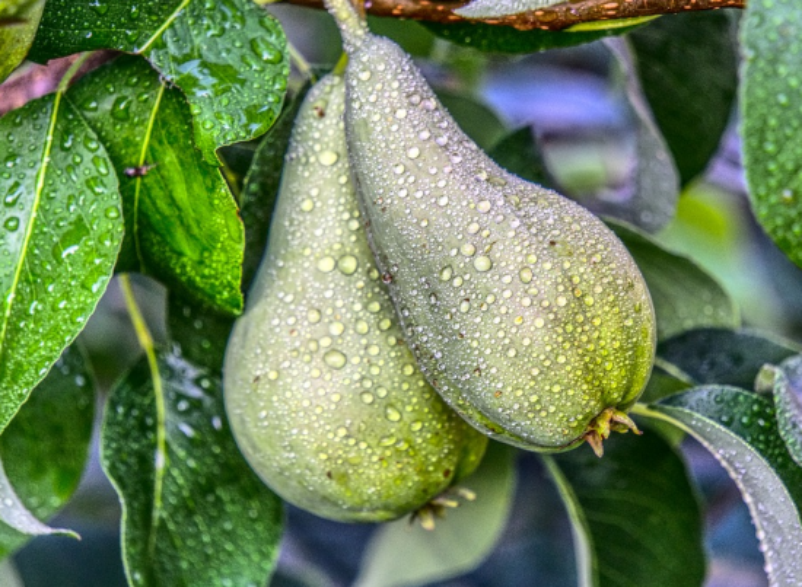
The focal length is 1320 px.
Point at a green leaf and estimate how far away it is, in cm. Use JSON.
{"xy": [166, 188], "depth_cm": 28.7}
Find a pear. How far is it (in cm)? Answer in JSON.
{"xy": [333, 351], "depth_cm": 28.1}
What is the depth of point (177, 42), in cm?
28.1
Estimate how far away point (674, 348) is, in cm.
35.1
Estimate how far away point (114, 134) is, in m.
0.29
